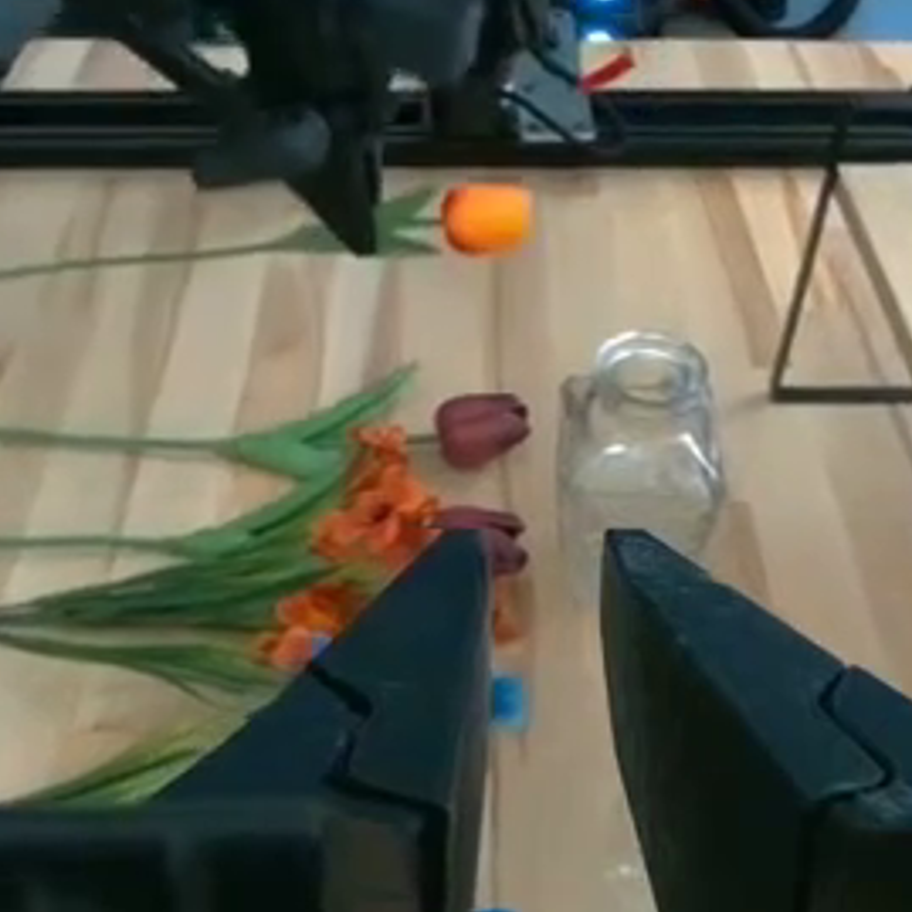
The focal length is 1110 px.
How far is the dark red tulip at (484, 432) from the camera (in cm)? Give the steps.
Actual size ≈ 4.6 cm
Edge pixels: (435, 432), (527, 432)
Size in the image = 527 − 435 = 92 px
Depth = focal length × actual size ÷ size in the image = 1110 × 4.6 ÷ 92 = 55.5 cm
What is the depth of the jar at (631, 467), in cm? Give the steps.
Actual size ≈ 6.3 cm
Edge pixels: (561, 467), (720, 467)
Size in the image = 720 − 561 = 159 px
Depth = focal length × actual size ÷ size in the image = 1110 × 6.3 ÷ 159 = 44.0 cm
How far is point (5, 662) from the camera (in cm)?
47.9
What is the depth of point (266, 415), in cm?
58.7
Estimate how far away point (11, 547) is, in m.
0.52
